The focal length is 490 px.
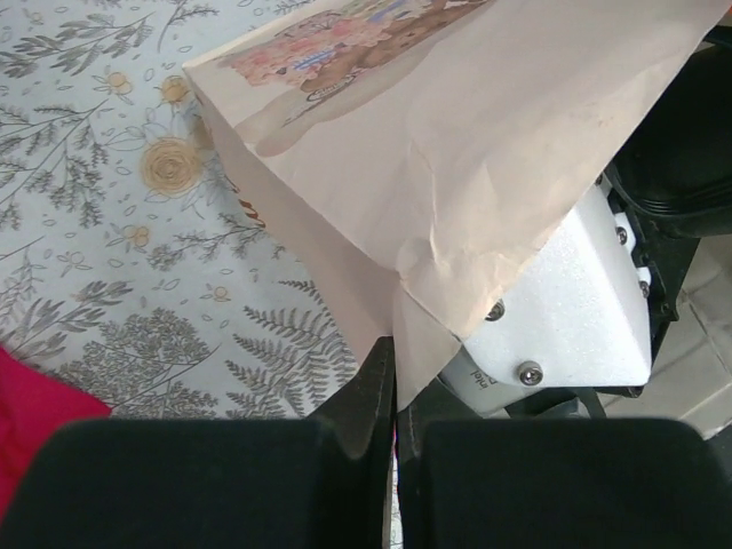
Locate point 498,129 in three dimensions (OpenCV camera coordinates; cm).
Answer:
(2.8, -3.0, 10.1)

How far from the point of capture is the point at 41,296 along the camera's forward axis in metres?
0.333

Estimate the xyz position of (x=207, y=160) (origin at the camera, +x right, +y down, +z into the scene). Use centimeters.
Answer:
(-10.8, -7.9, 35.0)

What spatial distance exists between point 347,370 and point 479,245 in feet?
0.837

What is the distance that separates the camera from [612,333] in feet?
0.333

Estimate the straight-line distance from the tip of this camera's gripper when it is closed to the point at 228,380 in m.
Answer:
0.216

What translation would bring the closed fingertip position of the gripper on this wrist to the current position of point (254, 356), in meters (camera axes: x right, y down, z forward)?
(-0.084, 0.034, 0.187)

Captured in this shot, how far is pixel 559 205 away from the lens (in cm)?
9.3

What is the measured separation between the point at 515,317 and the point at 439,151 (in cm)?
4.0

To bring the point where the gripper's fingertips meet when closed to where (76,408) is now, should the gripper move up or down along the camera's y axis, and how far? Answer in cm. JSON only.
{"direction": "down", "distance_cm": 6.2}

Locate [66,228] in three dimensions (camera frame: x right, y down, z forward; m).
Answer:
(-0.196, -0.030, 0.339)

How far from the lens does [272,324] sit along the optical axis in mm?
339

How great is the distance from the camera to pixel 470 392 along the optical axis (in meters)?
0.118

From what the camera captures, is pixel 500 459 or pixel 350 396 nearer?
pixel 500 459

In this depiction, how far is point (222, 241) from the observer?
344 mm

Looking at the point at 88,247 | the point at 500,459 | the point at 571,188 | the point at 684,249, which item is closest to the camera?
the point at 500,459

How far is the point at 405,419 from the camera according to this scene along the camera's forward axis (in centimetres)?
8.7

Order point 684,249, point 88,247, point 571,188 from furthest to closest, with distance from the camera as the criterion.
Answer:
point 88,247 → point 684,249 → point 571,188

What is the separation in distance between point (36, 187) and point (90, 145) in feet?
0.143

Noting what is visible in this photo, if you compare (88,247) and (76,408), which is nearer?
(76,408)

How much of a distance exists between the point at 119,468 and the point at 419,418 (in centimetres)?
5.8

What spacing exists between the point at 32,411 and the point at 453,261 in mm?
309

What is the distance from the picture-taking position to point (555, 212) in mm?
93

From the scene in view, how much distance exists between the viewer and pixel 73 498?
3.2 centimetres

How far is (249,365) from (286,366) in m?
0.024

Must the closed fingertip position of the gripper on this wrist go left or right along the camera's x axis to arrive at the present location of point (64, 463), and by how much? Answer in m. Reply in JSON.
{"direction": "left", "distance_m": 0.031}

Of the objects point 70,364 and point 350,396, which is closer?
point 350,396
